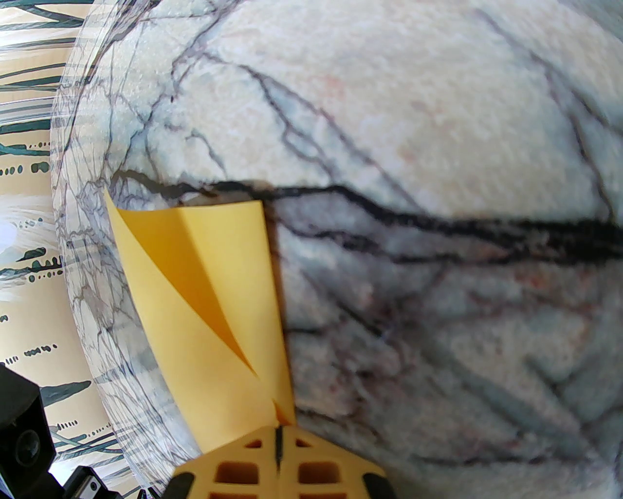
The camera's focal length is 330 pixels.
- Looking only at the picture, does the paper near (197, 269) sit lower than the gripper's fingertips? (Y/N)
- N
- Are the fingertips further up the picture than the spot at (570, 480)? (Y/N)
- Y
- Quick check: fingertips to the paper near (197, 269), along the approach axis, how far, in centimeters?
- around 2.6 cm
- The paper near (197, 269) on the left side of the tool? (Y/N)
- Y
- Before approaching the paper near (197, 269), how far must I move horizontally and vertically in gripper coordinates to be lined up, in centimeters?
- left by 2.7 cm, up by 3.6 cm
